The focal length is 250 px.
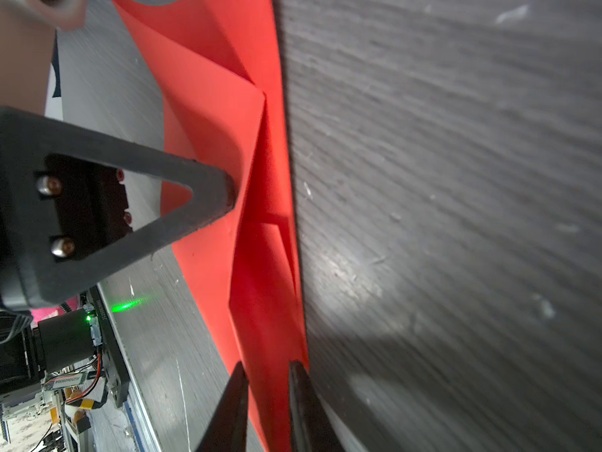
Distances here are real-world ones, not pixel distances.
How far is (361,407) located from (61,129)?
135mm

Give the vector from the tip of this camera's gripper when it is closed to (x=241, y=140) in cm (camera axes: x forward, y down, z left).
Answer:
(0.2, -8.2, 1.1)

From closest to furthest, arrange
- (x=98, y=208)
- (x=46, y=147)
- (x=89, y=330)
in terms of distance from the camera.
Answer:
(x=46, y=147), (x=98, y=208), (x=89, y=330)

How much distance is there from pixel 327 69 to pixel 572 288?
0.072 metres

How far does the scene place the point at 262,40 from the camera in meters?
0.084

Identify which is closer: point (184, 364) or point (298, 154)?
point (298, 154)

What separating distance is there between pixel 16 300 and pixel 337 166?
0.408 ft

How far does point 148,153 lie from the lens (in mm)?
89

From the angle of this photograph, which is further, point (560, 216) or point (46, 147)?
point (46, 147)

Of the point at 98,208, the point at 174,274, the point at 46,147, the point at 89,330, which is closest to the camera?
the point at 46,147

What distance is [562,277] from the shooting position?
54mm

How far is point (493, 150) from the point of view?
0.057 meters

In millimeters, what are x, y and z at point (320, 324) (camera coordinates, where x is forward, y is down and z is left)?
(91, 33, -6)

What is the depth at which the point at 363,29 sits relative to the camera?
0.069 m

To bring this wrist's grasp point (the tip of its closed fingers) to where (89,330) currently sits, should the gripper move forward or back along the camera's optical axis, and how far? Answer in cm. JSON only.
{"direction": "forward", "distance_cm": 20.3}

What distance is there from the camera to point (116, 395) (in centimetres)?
28.9

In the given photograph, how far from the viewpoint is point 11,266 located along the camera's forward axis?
80 millimetres

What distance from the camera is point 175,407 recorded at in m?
0.191

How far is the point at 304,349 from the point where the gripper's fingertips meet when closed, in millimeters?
16

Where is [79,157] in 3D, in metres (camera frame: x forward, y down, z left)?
(0.082, -0.023, 0.079)

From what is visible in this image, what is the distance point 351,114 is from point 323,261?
43 millimetres

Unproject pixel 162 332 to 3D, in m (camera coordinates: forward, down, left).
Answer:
(0.188, 0.079, 0.110)

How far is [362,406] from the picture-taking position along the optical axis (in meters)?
0.084

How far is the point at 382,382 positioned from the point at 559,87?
7.6cm

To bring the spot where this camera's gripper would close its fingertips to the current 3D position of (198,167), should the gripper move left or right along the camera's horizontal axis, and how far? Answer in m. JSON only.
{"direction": "left", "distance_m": 0.027}

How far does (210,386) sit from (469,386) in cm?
13.9

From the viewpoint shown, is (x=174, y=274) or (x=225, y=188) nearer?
(x=225, y=188)
